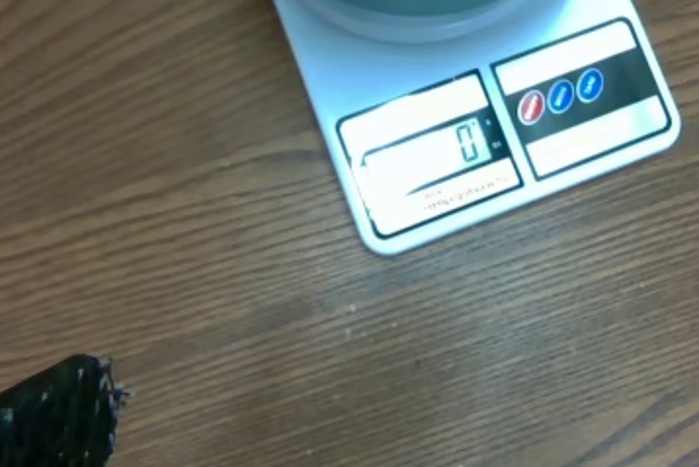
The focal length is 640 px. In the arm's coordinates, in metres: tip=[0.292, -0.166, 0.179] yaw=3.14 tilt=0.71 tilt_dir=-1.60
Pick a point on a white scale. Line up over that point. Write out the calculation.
White scale: pixel (494, 102)
Spot straight below the gripper: (410, 355)
Gap right in the picture ≈ 0.036 m
Gap up in the picture ≈ 0.108 m
Picture right, in the arm's axes = (cos(yaw), sin(yaw)) = (cos(3.14), sin(3.14)) = (-1.000, 0.002)
Picture up, in the arm's axes = (-sin(yaw), cos(yaw)) = (-0.002, -1.000)
Move = gap right · picture right + gap up · picture up = 0.036 · (-1.000, 0.002) + 0.108 · (-0.002, -1.000) = (-0.036, -0.108) m
New position = tip + move = (0.292, -0.166) + (-0.036, -0.108) = (0.256, -0.274) m
Length of the move = √((-0.036)² + (-0.108)²) = 0.114 m
Lined up already (within 0.02 m)? 0.114 ≥ 0.02, so no
